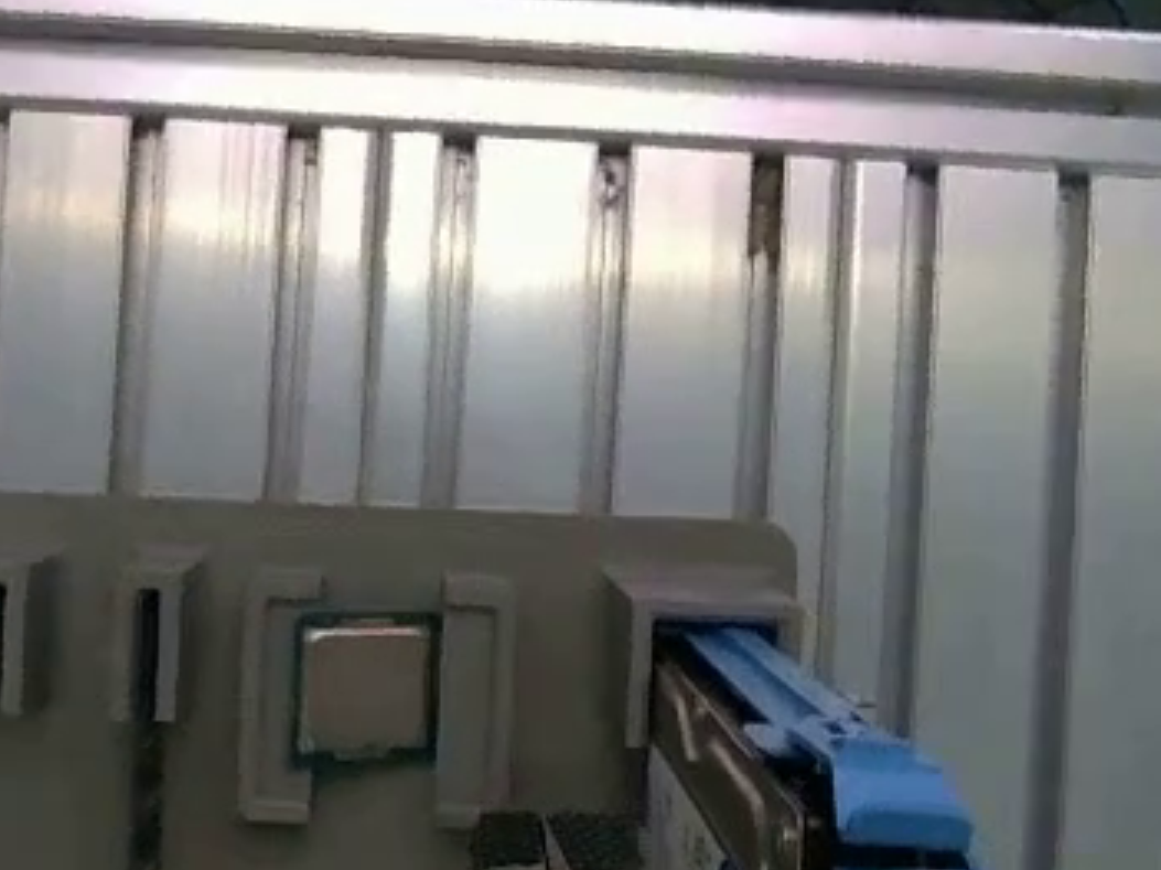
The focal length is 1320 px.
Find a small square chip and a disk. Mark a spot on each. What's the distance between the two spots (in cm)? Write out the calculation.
Small square chip: at (368, 689), depth ≈ 31.6 cm
Disk: at (759, 808), depth ≈ 19.8 cm
Gap across the image ≈ 6.8 cm
Depth gap = 31.6 - 19.8 = 11.8 cm
Total distance = sqrt(gap across the image^2 + depth gap^2) = sqrt(6.8^2 + 11.8^2) = 13.6 cm
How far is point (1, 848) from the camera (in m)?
0.325
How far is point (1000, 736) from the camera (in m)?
0.336
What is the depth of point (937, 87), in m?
0.344
